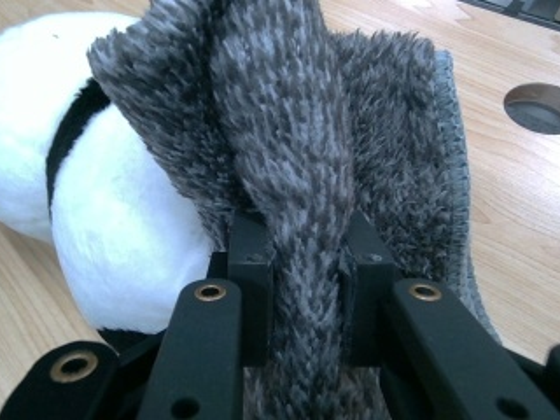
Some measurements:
Looking at this photo, is the cloth seen at (287, 149) farther from the camera than point (559, 37)? -> No
Looking at this photo, is point (546, 95) farther from the camera than point (291, 207)? -> Yes
Looking at this photo, is point (270, 275) farther from the camera than point (16, 90)? -> No
